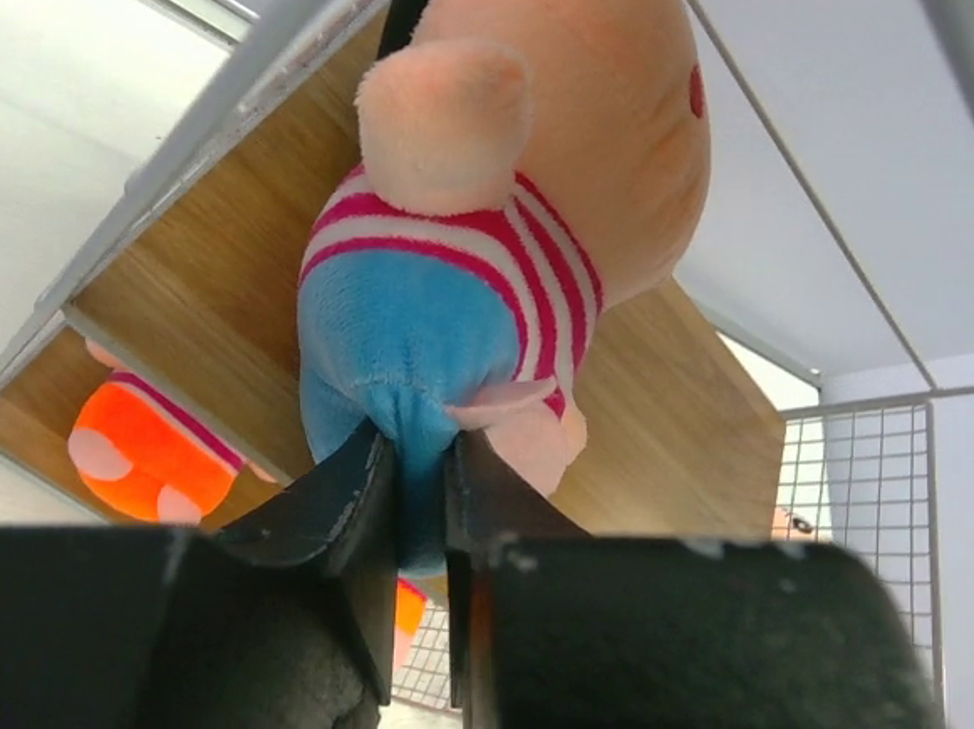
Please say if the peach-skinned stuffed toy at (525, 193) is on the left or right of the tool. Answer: right
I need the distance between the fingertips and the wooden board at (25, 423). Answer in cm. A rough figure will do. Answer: about 28 cm
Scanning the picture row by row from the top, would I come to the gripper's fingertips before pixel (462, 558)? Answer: yes
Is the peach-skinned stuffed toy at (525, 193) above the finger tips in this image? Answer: yes
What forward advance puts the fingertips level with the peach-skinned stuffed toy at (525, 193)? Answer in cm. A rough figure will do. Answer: about 3 cm
